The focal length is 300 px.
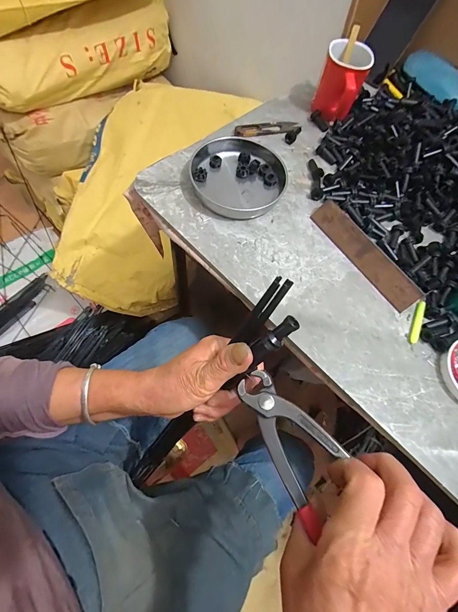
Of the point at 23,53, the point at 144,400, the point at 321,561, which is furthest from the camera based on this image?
the point at 23,53

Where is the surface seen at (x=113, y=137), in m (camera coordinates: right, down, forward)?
(-0.357, -0.521, 0.927)

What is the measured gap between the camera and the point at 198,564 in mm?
413

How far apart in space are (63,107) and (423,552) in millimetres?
1235

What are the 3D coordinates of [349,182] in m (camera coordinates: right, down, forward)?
(0.190, -0.194, 0.472)

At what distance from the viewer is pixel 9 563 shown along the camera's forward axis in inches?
8.38

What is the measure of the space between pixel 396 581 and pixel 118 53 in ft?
4.187

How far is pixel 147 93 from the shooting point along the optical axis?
936 millimetres

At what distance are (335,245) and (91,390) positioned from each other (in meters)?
0.362

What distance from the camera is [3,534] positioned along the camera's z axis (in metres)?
0.220

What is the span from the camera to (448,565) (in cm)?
18.3

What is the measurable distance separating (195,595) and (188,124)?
108.8 cm

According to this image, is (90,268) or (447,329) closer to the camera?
(447,329)

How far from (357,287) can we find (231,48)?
1323 millimetres

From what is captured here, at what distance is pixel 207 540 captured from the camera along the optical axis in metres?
0.425

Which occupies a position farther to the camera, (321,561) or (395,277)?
(395,277)

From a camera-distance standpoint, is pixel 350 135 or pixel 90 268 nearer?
pixel 350 135

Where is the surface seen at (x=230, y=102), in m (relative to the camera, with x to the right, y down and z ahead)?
(0.004, -0.601, 0.883)

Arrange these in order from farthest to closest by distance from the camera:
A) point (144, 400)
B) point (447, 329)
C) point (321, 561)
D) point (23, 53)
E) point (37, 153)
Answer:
point (37, 153)
point (23, 53)
point (447, 329)
point (144, 400)
point (321, 561)

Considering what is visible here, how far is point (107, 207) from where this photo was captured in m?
0.917

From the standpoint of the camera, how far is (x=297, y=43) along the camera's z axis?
3.970ft

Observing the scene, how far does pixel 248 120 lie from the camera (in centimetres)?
53.5

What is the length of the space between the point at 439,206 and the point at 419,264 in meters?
0.133
